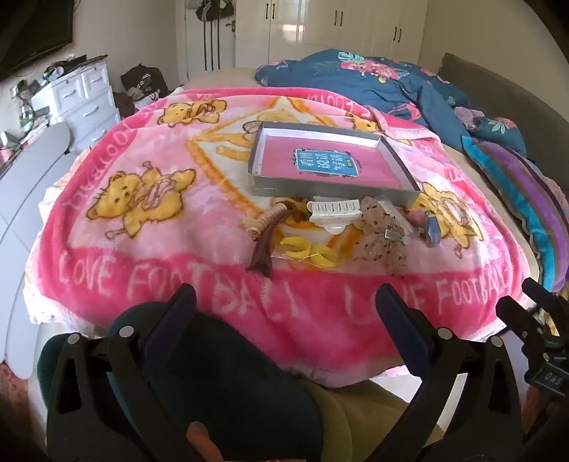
- the shallow grey box located at <398, 194> distance from viewpoint: 34.1 centimeters
- viewer distance to the pink blanket located at <149, 199>: 31.4 centimeters
- more distant of the spot at pixel <399, 319> / the brown hair clip located at <265, 247>: the brown hair clip located at <265, 247>
- the white hair clip located at <333, 210> observed depth: 28.5 centimeters
- straight-line distance the shallow grey box located at <398, 194> to the white hair clip located at <333, 210>: 14.9 centimeters
- distance camera to the spot at pixel <451, 280>: 25.6 centimeters
- the spot at pixel <264, 346> camera depth: 20.5 centimeters
